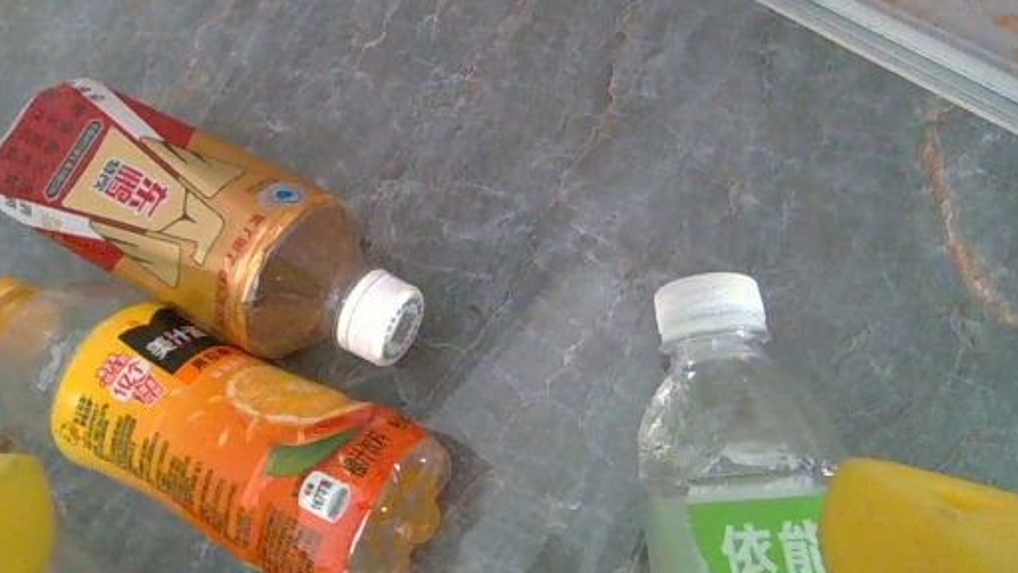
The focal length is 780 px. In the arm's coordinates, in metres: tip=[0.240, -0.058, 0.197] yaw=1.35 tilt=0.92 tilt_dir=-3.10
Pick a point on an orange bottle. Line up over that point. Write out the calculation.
Orange bottle: pixel (309, 480)
Spot straight below the gripper: (614, 526)
Gap right in the image ~ -0.078 m
Gap up in the image ~ 0.011 m
Image right, in the arm's axes = (cos(yaw), sin(yaw)) = (cos(1.35), sin(1.35)) = (0.219, 0.976)
Image up, in the arm's axes = (-sin(yaw), cos(yaw)) = (-0.976, 0.219)
Move = gap right * image right + gap up * image up = -0.078 * (0.219, 0.976) + 0.011 * (-0.976, 0.219) = (-0.028, -0.074) m
Goal = tip + move = (0.240, -0.058) + (-0.028, -0.074) = (0.212, -0.132) m
Distance to move = sqrt((-0.028)**2 + (-0.074)**2) = 0.079 m
Lined up before the move (within 0.02 m)? 0.079 >= 0.02, so no
